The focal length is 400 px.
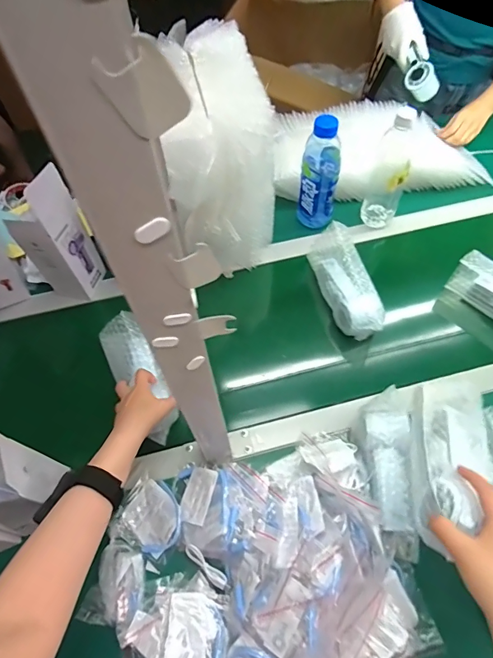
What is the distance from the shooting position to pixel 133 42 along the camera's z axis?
130 mm

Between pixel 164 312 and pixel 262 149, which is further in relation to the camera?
pixel 262 149

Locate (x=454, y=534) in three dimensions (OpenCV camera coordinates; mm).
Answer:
(186, 184, 361)

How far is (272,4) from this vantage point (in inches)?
58.64

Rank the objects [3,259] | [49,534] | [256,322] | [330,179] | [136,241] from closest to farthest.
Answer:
[136,241], [49,534], [3,259], [330,179], [256,322]

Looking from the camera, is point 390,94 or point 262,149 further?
point 390,94

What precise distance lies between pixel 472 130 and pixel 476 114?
0.116 feet

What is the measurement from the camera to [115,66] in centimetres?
13.5

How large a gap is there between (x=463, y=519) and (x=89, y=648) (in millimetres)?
451

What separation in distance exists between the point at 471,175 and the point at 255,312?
55.4 cm

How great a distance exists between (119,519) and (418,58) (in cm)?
105.7

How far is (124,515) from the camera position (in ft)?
1.80

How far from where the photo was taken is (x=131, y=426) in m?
0.50

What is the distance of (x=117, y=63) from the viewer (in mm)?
134

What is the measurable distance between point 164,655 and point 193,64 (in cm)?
81.9

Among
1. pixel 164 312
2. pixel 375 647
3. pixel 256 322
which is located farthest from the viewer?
pixel 256 322

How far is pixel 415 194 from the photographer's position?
2.847ft

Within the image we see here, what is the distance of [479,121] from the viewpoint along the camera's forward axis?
2.954 ft

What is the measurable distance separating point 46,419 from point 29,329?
9.90 inches

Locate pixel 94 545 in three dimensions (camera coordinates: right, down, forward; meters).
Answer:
(-0.153, 0.219, 0.407)

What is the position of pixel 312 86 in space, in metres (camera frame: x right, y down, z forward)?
(0.218, -0.801, 1.331)

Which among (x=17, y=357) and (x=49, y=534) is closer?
(x=49, y=534)

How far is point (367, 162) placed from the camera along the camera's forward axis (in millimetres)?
827
